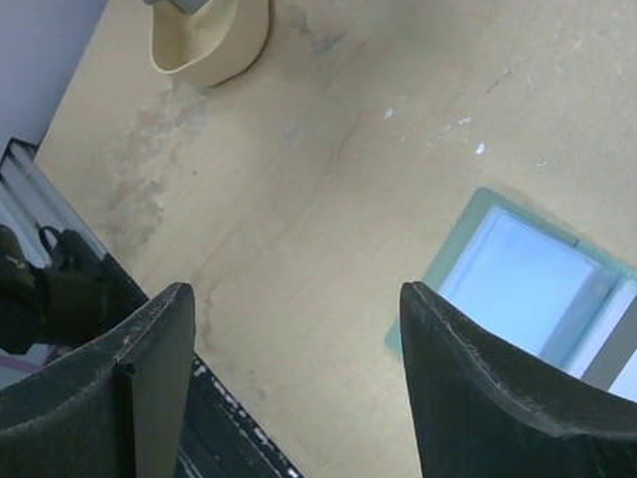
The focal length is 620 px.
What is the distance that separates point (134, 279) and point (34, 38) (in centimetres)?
33.3

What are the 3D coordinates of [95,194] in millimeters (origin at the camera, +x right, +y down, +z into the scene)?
(-219, -44, 595)

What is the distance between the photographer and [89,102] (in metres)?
0.632

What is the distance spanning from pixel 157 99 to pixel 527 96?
13.54 inches

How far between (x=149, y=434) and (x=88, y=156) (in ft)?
1.849

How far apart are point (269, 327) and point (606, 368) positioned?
0.220m

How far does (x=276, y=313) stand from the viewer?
0.429 m

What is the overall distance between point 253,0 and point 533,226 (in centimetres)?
28.2

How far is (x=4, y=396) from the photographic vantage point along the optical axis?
81mm

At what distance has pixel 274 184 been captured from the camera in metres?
0.451

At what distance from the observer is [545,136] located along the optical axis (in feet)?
1.104

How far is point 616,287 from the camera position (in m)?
0.296

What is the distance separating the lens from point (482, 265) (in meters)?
0.326

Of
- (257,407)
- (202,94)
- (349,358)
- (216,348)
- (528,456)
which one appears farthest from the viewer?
(202,94)

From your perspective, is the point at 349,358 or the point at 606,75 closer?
the point at 606,75

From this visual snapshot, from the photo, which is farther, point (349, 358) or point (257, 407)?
point (257, 407)

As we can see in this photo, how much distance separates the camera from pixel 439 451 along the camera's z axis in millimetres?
107

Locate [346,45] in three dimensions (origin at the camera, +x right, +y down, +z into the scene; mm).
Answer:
(20, -136, 433)

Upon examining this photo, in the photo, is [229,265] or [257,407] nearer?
[257,407]

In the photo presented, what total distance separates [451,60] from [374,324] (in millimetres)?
170

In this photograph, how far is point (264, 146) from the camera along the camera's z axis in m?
0.465

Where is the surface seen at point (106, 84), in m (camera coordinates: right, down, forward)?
(-0.217, -0.158, 0.619)

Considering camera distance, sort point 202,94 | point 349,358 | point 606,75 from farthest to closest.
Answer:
point 202,94, point 349,358, point 606,75
